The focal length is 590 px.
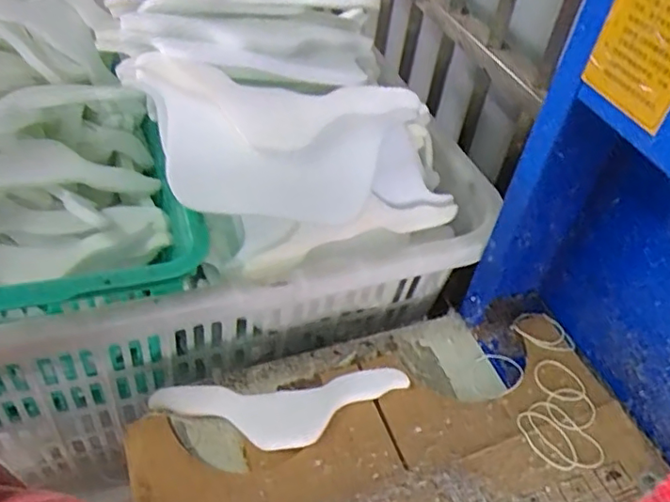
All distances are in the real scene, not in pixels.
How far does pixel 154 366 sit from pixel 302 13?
43.1cm

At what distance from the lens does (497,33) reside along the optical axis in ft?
2.452

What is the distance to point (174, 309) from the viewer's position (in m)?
0.518

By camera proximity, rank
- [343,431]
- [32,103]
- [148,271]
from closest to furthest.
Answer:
[148,271] < [343,431] < [32,103]

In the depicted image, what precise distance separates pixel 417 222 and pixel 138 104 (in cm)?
39.6

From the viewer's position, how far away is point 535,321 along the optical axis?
694 millimetres

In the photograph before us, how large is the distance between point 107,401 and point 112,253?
0.528 ft

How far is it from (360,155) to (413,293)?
0.695 feet

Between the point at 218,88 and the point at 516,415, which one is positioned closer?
the point at 218,88

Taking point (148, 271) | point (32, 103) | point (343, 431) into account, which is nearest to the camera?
point (148, 271)

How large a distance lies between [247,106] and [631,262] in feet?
1.336

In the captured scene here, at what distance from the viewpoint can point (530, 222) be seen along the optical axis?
603mm

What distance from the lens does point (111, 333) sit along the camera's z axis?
509mm

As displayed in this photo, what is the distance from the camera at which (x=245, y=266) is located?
578 mm

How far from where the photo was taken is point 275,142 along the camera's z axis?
1.806 ft

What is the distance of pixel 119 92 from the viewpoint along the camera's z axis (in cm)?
65.6

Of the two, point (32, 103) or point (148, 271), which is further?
point (32, 103)

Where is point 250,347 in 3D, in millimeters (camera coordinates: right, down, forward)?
(-95, 109, 664)

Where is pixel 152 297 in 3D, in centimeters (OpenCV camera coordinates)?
(-16.4, 4.2, 52.6)

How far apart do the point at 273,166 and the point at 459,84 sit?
445 millimetres

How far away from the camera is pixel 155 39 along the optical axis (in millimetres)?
561

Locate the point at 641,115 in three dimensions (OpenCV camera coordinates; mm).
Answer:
(213, -95, 415)
